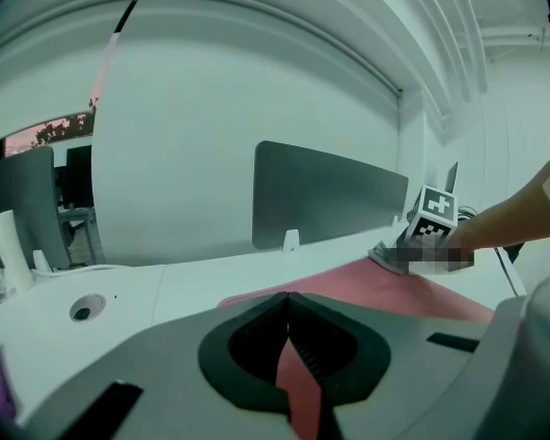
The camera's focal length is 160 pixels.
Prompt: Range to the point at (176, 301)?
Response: Maybe 203 mm.

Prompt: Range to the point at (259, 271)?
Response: Maybe 301 mm.

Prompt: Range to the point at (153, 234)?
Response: Maybe 473 mm.

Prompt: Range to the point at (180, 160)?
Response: Maybe 456 mm.

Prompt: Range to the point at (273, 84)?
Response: Maybe 505 mm.

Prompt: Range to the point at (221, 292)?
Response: Maybe 236 mm.

